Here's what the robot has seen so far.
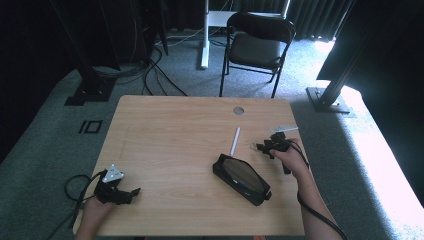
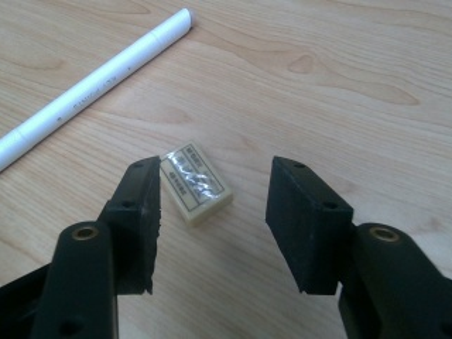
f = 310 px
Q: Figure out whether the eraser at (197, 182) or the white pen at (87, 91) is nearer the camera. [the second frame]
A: the eraser
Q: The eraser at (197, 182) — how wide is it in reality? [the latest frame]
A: ~0.9 in
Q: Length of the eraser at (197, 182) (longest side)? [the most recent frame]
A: ~1.3 in
